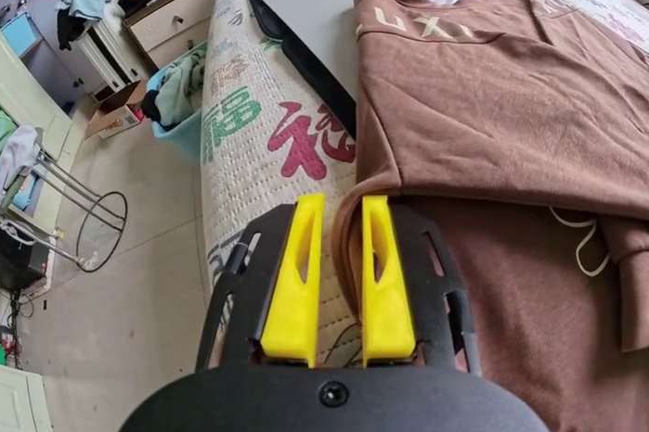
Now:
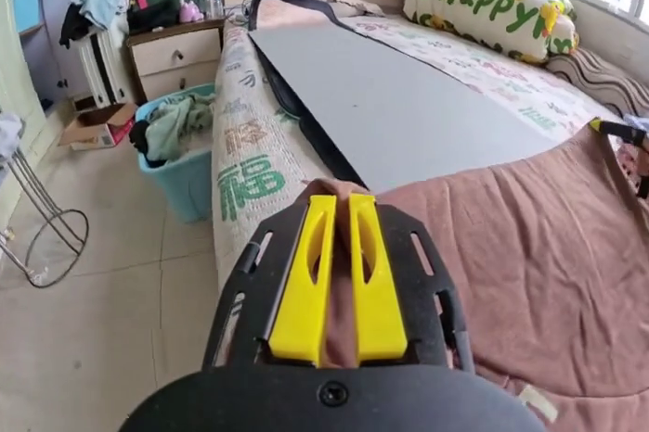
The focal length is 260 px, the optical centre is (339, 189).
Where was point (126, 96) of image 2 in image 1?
[139, 74]
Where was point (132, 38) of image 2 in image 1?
[129, 19]
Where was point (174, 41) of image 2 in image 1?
[169, 8]
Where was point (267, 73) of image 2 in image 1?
[255, 7]
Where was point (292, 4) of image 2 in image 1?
out of view
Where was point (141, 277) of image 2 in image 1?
[180, 239]
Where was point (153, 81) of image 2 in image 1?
[160, 51]
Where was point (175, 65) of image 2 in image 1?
[177, 30]
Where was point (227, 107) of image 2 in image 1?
[214, 51]
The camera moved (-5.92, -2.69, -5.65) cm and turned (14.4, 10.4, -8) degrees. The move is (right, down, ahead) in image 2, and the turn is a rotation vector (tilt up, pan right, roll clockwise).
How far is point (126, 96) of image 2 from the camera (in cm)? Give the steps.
Match in image 1: (139, 74)
Lens distortion: too large to triangulate
Estimated depth ≈ 122.8 cm
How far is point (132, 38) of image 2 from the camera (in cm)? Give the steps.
Match in image 1: (129, 19)
Lens distortion: too large to triangulate
Estimated depth ≈ 102.7 cm
